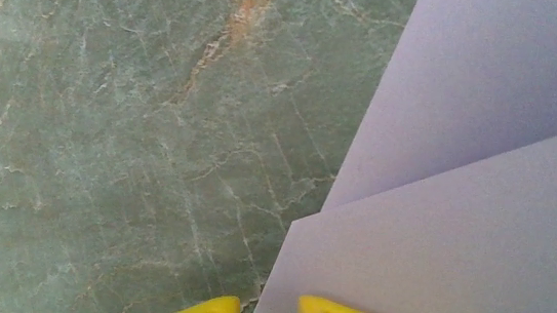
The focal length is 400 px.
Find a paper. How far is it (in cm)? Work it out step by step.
Location: (486, 77)
Opposite edges: (390, 59), (555, 134)
Size in the image = √((555 - 390)² + (134 - 59)²) = 181 px
Real size ≈ 3.1 cm
Depth = focal length × real size / size in the image = 400 × 3.1 / 181 = 6.9 cm
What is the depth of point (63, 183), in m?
0.177
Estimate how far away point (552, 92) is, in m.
0.065
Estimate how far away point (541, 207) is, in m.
0.064
